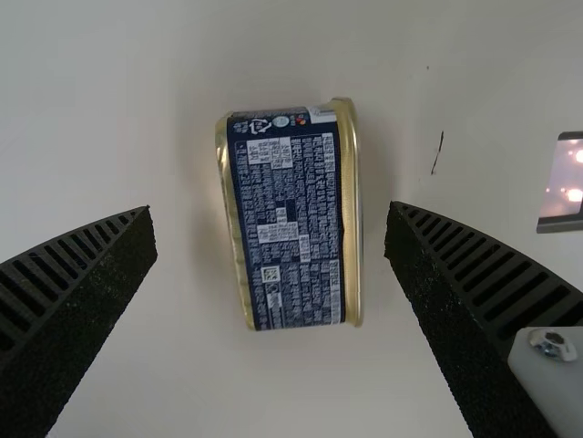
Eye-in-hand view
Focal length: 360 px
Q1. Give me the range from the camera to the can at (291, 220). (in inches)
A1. Roughly 5.2 in.

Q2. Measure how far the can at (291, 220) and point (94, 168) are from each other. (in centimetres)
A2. Roughly 10.9 cm.

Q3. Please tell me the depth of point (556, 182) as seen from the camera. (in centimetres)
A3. Roughly 20.7 cm.

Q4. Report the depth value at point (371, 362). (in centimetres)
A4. Roughly 24.1 cm.

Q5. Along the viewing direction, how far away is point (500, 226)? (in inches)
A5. Roughly 8.3 in.

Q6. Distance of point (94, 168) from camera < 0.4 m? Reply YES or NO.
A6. YES.

